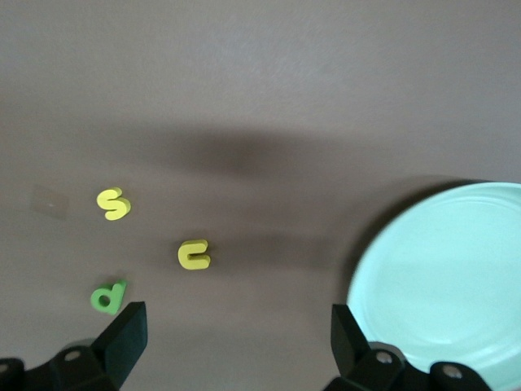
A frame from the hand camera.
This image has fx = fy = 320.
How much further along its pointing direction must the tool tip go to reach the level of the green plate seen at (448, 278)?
10.0 centimetres
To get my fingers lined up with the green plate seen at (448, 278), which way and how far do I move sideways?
17.1 centimetres to the right
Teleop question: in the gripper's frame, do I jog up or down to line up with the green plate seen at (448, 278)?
down
